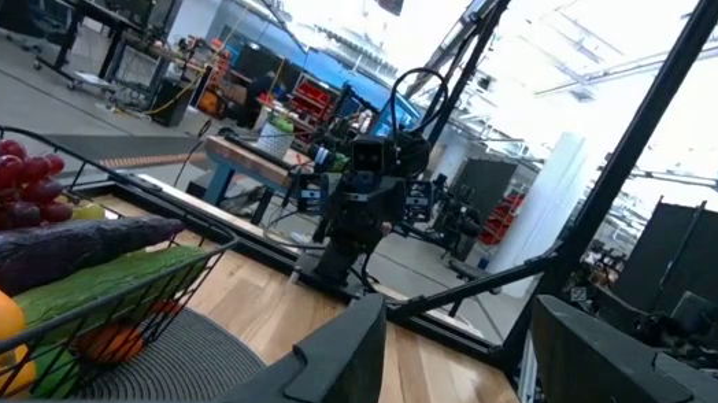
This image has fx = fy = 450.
Q1. How far ahead, along the approach direction, is the cucumber @ [62, 296] from the gripper fingers (cm)? Number only.
A1. 15.4

Q2. How far must the arm move sideways so the gripper is aligned with the cucumber @ [62, 296] (cm)?
A2. left: 24.3

